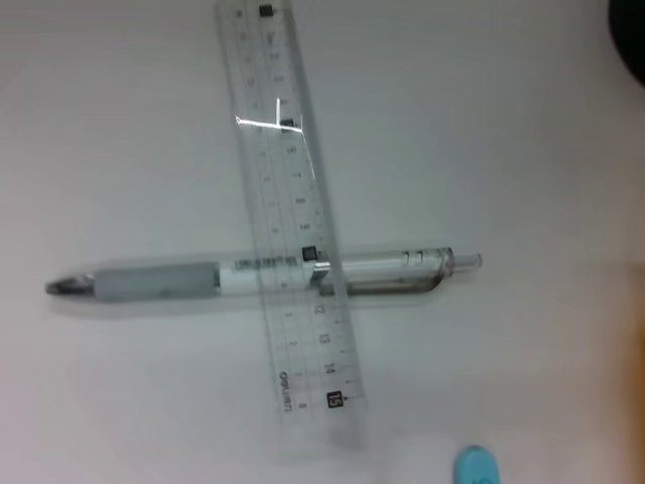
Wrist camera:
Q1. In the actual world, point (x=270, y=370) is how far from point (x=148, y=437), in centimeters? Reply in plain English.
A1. Straight-line distance, point (x=270, y=370) to point (x=148, y=437): 4.4 centimeters.

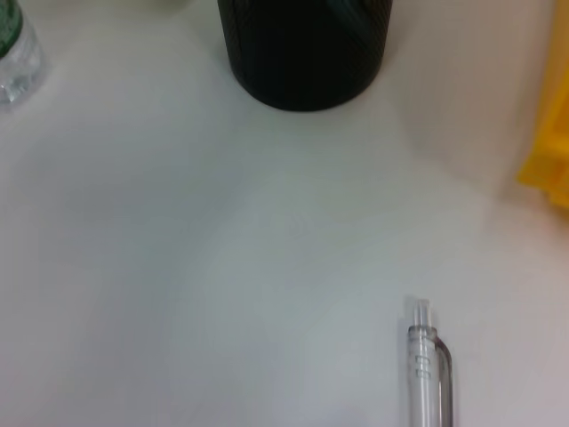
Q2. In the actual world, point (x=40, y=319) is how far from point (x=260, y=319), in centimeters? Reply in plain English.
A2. Straight-line distance, point (x=40, y=319) to point (x=260, y=319): 9.0 centimeters.

